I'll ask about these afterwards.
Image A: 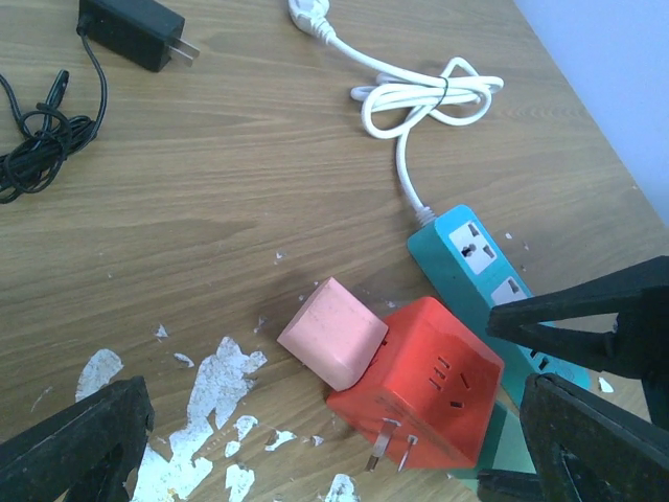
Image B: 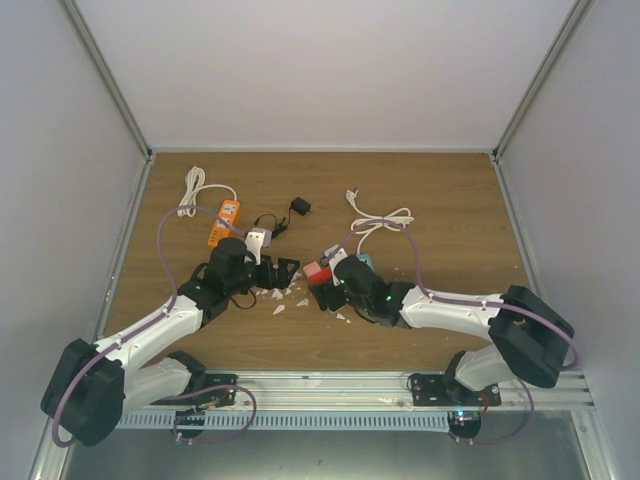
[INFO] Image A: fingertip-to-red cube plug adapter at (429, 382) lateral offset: right by 4.4 cm
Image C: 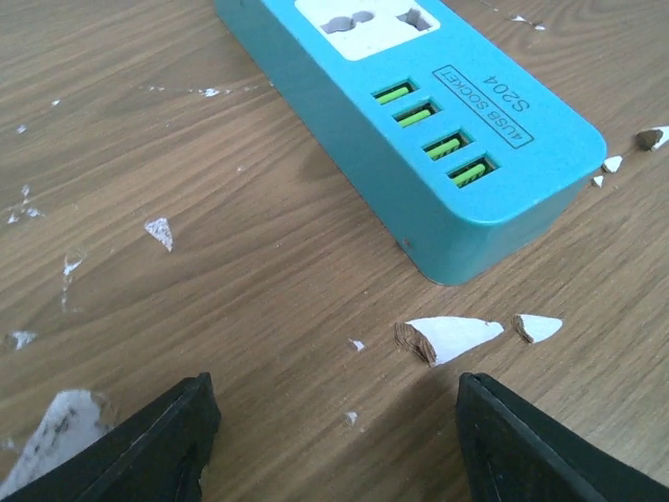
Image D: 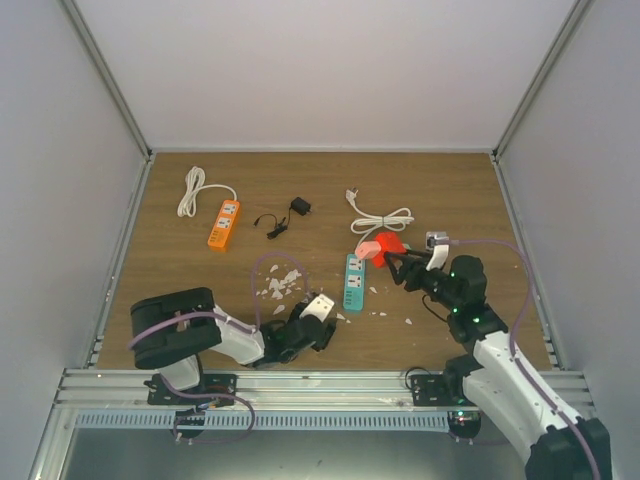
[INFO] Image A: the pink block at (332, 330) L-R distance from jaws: left by 0.1 cm
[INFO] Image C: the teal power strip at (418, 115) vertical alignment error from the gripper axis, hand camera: up by 5.9 cm
